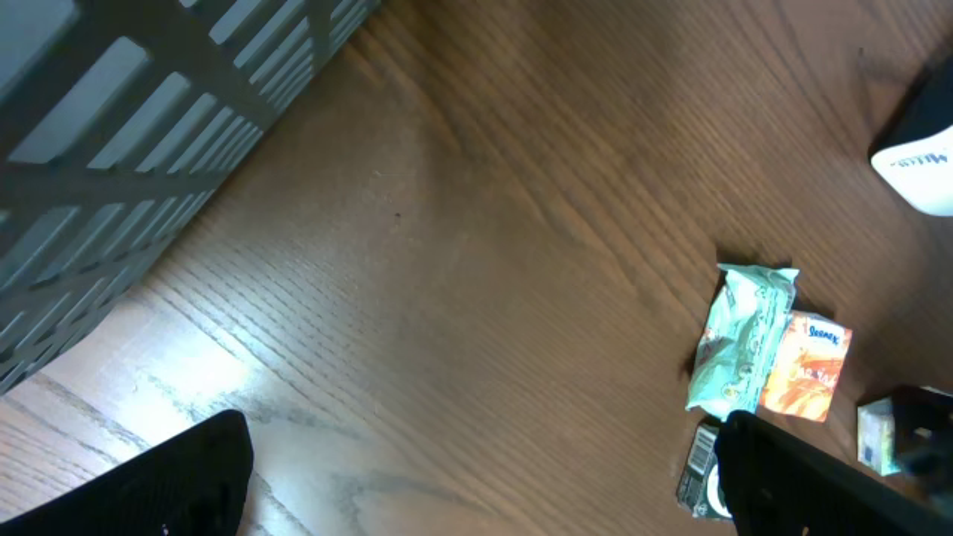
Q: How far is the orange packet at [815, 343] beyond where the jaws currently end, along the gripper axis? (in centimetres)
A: About 21.9 centimetres.
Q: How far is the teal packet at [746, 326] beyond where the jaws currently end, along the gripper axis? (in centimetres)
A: About 21.0 centimetres.
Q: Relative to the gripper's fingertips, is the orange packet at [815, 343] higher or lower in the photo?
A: Higher.
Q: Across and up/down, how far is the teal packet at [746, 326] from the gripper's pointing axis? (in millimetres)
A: Right 184 millimetres, down 109 millimetres.
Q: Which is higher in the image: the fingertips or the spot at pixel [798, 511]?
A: The fingertips.
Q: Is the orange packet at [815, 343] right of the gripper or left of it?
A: Right.
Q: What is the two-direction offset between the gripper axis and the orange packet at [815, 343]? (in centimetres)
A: Right 24.4 centimetres, down 13.0 centimetres.
